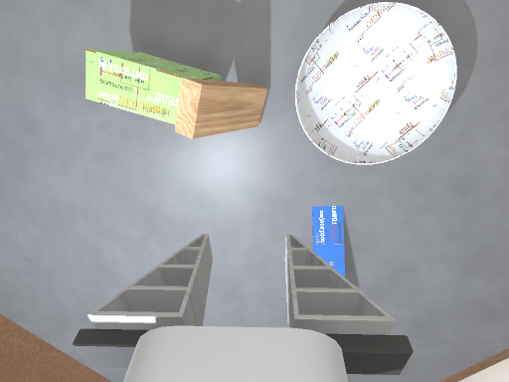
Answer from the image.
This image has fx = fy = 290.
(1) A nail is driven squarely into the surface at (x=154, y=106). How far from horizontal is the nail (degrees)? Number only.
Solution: 90
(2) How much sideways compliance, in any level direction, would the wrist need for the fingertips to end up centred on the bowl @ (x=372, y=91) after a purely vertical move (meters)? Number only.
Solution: 0.115
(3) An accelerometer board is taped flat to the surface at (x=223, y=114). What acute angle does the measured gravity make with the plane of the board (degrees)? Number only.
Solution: 21
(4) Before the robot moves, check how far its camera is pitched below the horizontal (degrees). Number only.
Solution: 65
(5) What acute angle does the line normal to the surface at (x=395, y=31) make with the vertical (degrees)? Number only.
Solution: 32
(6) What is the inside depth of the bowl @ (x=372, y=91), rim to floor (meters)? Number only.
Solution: 0.036
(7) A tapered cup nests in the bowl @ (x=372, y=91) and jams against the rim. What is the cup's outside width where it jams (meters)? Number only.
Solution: 0.157
